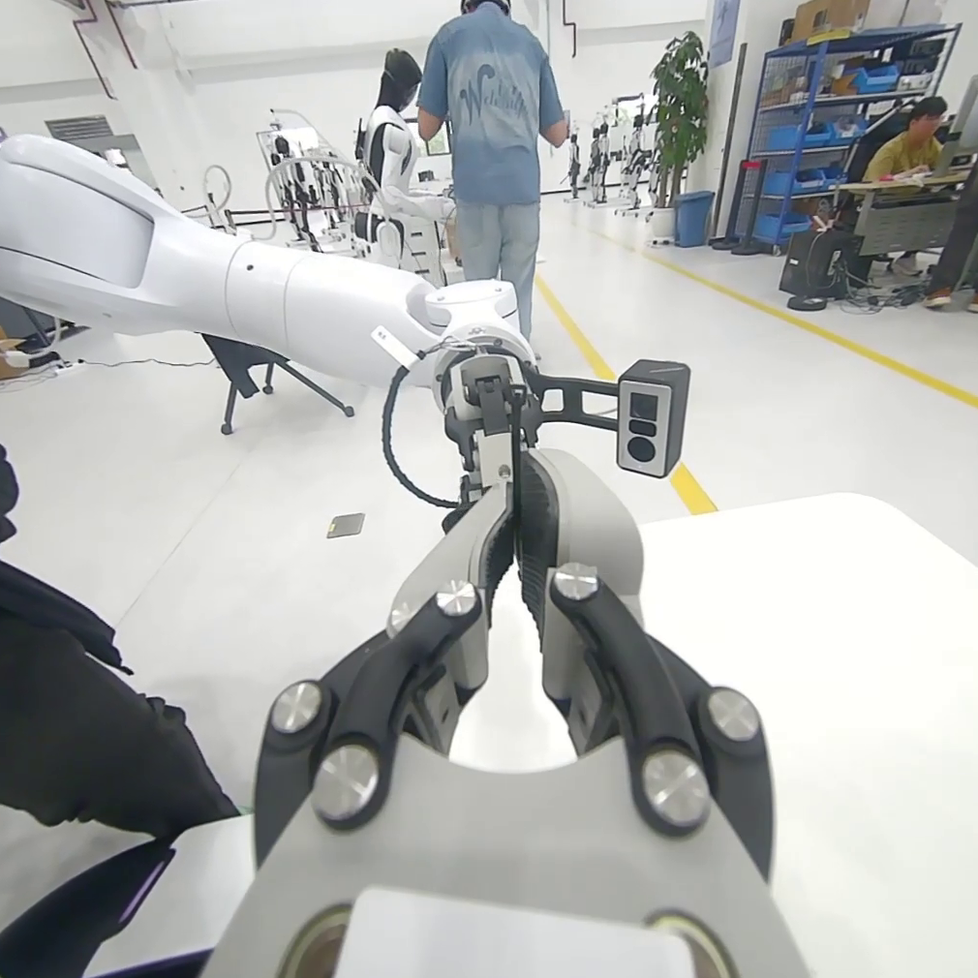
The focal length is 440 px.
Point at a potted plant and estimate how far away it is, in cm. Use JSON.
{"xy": [682, 114], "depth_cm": 421.6}
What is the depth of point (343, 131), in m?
5.408
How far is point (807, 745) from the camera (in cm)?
34.2
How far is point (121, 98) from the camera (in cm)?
498.8
